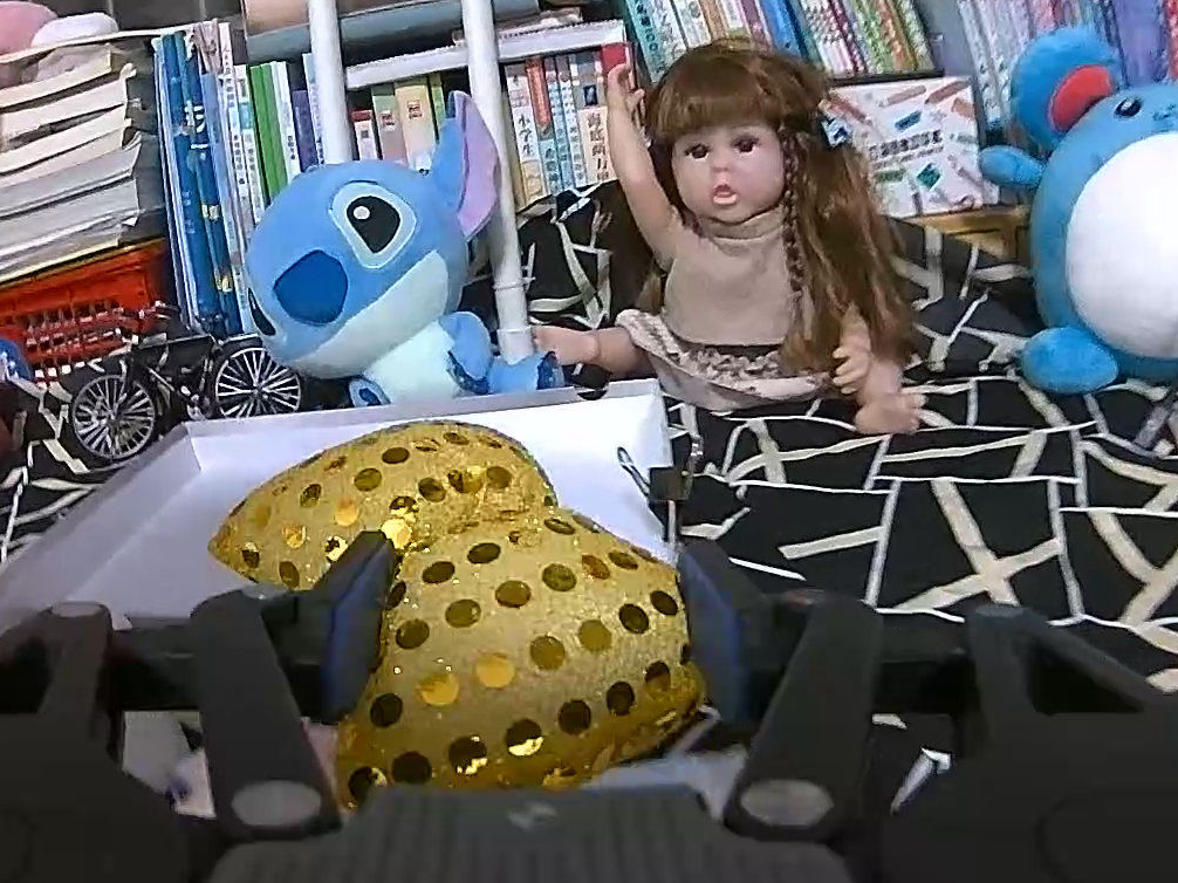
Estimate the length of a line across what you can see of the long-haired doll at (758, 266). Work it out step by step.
Actual size: about 21.4 cm
Edges: (717, 409), (815, 70)
Size in the image = sqrt((815 - 717)^2 + (409 - 70)^2) = 353 px
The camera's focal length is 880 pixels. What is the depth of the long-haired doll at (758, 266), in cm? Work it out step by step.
Depth = focal length * actual size / size in the image = 880 * 21.4 / 353 = 53.3 cm
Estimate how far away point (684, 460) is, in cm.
46.4
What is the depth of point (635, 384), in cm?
49.2
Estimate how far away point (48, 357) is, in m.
0.627
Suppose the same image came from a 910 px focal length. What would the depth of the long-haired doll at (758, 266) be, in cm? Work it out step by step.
Depth = focal length * actual size / size in the image = 910 * 21.4 / 353 = 55.2 cm
